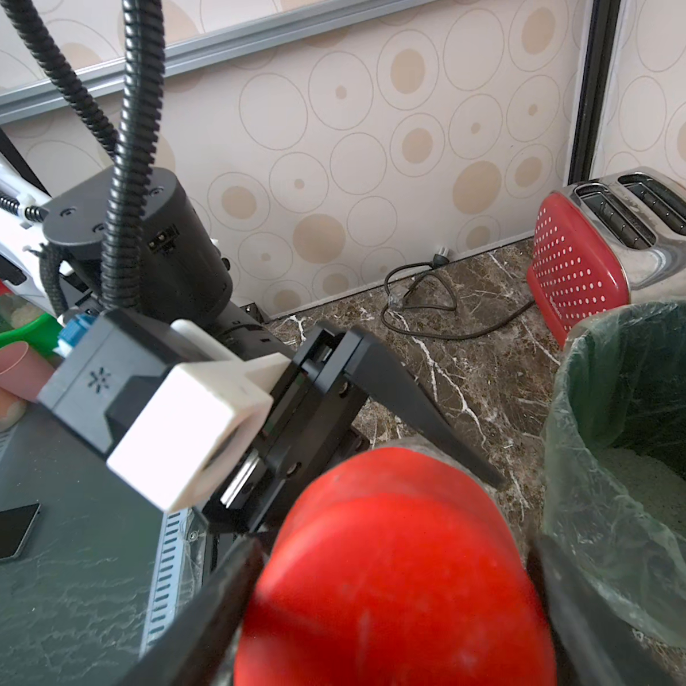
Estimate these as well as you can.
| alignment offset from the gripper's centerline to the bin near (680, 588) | right: 15.0 centimeters, then down: 11.2 centimeters |
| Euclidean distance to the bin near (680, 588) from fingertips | 19.8 centimeters |
